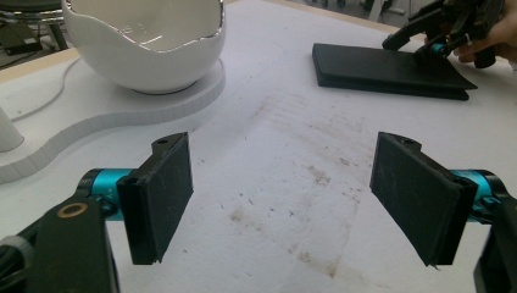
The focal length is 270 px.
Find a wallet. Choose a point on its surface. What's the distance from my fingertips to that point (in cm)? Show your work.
Where the fingertips would meet: at (281, 164), depth ≈ 11.4 cm
Wallet: at (371, 70), depth ≈ 32.5 cm
Forward = object depth - fingertip depth = 32.5 - 11.4 = 21.1 cm
Right of the fingertips ≈ 12.9 cm
Down from the fingertips ≈ -10.2 cm
Distance = √(forward² + right² + down²) = √(21.1² + 12.9² + (-10.2)²) = 26.8 cm
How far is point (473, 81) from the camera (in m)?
0.373
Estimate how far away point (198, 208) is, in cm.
18.4
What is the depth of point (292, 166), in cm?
22.0
